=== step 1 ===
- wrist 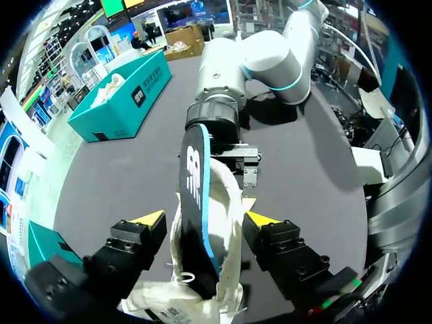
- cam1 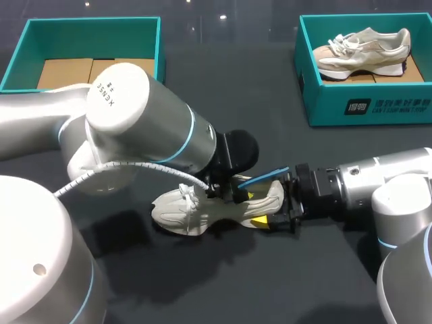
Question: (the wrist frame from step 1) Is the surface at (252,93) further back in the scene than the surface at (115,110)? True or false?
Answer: true

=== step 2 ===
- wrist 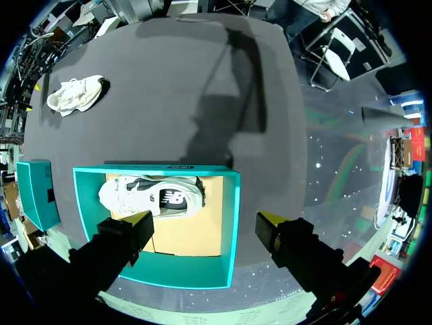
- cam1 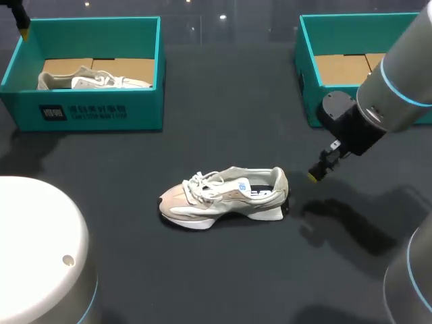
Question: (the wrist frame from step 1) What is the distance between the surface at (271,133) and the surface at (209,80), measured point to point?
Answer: 183 mm

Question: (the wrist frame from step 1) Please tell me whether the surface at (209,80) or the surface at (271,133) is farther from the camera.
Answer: the surface at (271,133)

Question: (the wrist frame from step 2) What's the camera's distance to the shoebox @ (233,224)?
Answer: 250 mm

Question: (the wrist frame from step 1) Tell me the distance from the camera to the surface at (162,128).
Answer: 366 mm

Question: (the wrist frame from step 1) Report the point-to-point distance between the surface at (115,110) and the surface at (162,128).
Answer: 141 mm

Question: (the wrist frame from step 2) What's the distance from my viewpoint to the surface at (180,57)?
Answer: 354 mm

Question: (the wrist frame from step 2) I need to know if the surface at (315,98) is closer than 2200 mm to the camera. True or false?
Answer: true

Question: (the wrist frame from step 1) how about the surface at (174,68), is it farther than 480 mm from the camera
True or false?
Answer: true

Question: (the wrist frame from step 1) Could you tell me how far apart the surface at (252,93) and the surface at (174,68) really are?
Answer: 463 mm

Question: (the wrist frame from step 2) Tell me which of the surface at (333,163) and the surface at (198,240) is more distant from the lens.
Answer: the surface at (333,163)

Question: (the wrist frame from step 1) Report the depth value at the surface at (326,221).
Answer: 184 mm

